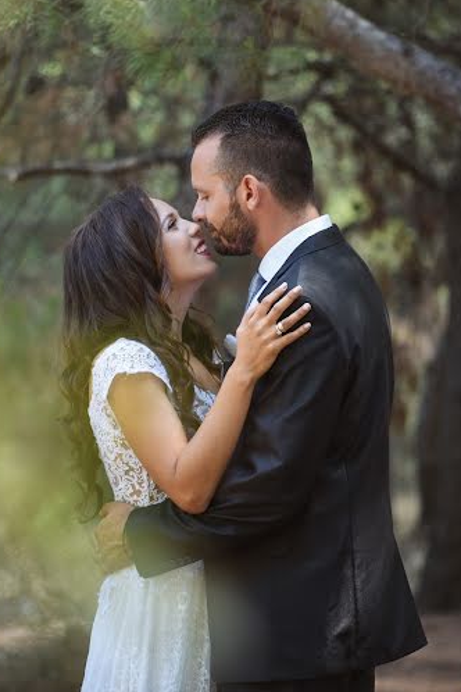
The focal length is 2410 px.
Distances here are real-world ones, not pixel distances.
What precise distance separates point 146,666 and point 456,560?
37.5ft

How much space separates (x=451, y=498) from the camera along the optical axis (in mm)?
16475

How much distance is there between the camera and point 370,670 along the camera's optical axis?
543cm

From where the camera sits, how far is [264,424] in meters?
4.89

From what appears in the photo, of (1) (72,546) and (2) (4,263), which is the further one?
(2) (4,263)

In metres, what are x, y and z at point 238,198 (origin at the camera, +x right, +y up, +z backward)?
(0.02, 0.34, -5.46)

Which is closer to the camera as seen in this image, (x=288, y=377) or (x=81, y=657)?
(x=288, y=377)

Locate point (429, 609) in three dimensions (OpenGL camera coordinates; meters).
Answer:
(1.37, -1.81, -16.56)

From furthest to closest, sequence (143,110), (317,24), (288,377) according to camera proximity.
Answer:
(143,110) > (317,24) > (288,377)

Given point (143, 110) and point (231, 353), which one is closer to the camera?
point (231, 353)

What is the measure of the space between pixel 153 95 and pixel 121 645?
9328 mm

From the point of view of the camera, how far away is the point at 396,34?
948 cm

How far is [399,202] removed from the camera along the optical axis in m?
17.5

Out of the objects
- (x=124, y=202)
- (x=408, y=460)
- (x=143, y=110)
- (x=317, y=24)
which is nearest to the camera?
(x=124, y=202)

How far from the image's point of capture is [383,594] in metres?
5.17

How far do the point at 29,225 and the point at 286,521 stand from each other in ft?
39.8

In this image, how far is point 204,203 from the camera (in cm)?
556

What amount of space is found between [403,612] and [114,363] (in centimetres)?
84

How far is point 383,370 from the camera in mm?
5265

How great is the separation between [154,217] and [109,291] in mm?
256

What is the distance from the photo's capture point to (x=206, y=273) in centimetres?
590

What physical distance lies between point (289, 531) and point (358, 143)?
1135 cm

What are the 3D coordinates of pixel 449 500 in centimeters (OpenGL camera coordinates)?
(150, -106, -1649)
